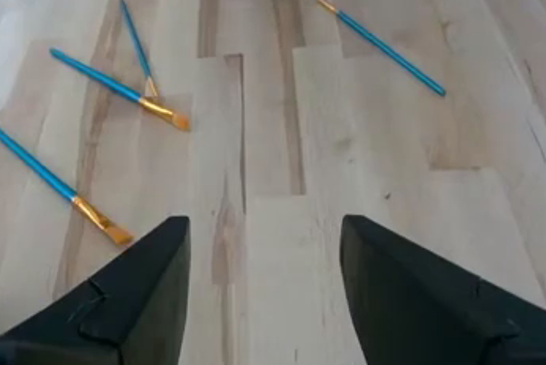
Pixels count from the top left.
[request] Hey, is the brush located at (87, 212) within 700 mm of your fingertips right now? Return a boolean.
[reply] true
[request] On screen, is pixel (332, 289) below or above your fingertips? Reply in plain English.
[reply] In the picture, pixel (332, 289) is below the fingertips.
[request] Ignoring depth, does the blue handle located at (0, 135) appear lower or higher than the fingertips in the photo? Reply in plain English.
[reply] The blue handle located at (0, 135) is higher in the photo.
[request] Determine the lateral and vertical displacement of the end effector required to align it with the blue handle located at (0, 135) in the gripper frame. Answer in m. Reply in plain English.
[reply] The alignment correction needed for the blue handle located at (0, 135) in the tool frame is 0.202 m left and 0.087 m down.
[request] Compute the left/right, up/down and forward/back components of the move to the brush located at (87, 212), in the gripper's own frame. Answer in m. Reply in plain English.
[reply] In the end effector's own frame, reaching the brush located at (87, 212) takes a move of 0.109 m left, 0.119 m down and 0.239 m forward.
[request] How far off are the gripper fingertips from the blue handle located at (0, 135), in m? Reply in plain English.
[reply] Straight-line range from the fingertips to the blue handle located at (0, 135): 0.389 m.
